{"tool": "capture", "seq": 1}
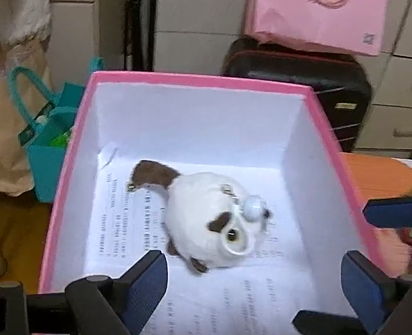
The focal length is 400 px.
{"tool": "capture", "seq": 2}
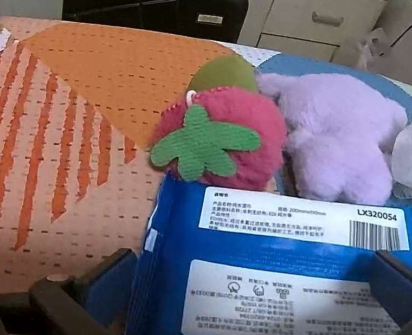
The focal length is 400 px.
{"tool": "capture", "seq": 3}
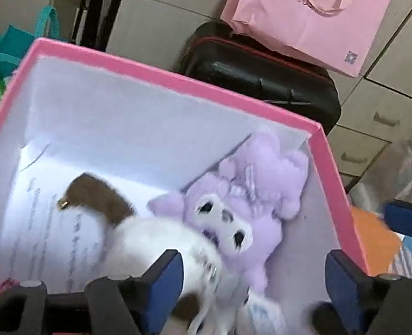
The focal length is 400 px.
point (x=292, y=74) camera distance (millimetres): 843
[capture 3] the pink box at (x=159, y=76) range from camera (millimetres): 251
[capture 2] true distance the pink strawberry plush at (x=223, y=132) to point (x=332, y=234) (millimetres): 60
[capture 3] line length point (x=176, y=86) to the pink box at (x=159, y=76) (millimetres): 13
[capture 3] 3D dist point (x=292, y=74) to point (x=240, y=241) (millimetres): 635
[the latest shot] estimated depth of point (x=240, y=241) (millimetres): 282
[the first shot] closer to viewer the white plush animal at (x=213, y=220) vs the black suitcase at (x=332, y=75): white plush animal
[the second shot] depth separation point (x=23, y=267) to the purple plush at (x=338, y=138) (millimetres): 54
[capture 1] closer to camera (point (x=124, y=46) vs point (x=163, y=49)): point (x=163, y=49)
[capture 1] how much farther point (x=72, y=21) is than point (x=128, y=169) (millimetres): 685
